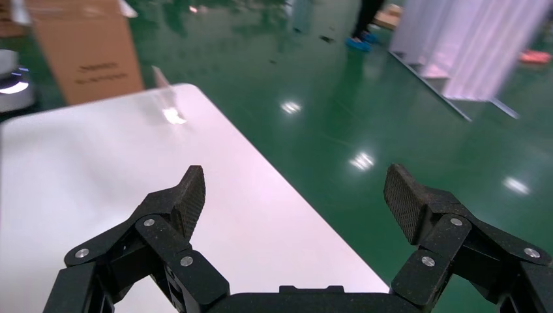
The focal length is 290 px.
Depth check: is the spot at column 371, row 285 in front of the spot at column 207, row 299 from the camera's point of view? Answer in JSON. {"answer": false}
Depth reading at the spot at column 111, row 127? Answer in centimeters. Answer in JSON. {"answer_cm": 81.6}
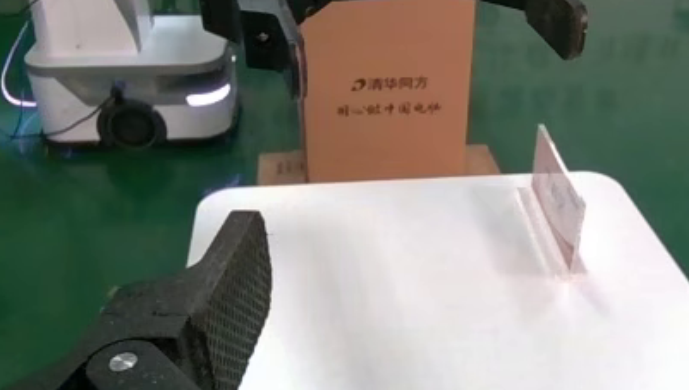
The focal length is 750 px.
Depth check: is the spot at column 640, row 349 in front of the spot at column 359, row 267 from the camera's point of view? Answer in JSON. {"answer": true}
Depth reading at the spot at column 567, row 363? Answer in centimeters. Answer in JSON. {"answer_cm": 72.3}
